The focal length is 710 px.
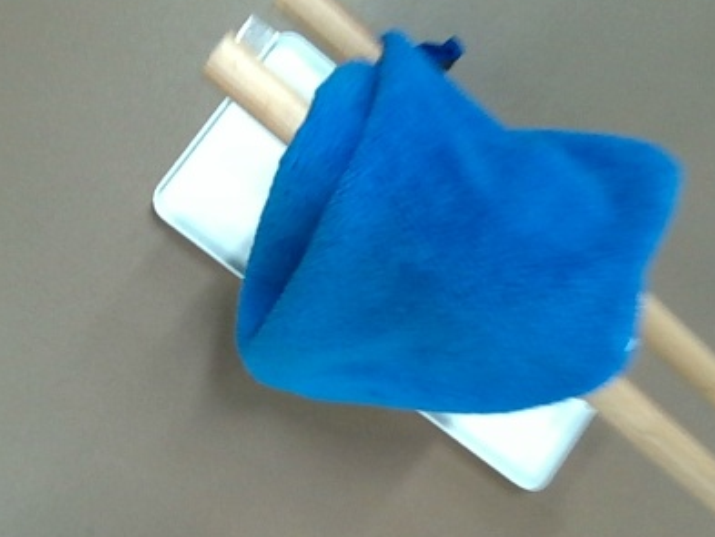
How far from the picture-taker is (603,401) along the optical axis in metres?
0.23

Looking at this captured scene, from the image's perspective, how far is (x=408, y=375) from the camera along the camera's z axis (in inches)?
9.18

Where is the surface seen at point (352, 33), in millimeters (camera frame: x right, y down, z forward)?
(-2, -75, 235)

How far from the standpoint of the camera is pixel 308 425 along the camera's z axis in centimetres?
33.4

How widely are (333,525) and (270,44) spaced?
23.1cm

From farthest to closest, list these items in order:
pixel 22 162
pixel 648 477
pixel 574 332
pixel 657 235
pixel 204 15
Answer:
pixel 648 477 > pixel 204 15 > pixel 22 162 > pixel 657 235 > pixel 574 332

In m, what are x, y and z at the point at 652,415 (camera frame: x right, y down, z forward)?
(0.097, 0.049, 0.234)

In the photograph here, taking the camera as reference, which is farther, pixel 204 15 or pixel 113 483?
pixel 204 15

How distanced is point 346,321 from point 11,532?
0.646 ft

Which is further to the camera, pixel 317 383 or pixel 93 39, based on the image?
pixel 93 39

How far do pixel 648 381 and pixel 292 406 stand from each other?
195 millimetres

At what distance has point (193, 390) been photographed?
0.32 meters

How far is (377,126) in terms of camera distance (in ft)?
0.66

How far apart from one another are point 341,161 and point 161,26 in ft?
0.57

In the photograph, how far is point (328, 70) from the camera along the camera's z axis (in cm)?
33.9

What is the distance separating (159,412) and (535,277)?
0.622ft

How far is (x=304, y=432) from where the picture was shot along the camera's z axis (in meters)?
0.33

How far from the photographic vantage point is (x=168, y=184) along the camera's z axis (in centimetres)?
32.1

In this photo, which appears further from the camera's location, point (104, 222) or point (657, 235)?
point (104, 222)

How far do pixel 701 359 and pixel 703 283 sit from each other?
0.450 ft

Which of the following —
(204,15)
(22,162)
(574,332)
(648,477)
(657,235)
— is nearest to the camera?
(574,332)

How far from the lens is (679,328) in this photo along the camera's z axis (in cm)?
27.3

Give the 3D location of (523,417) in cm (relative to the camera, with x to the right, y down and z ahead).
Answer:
(8.3, 7.6, 35.6)
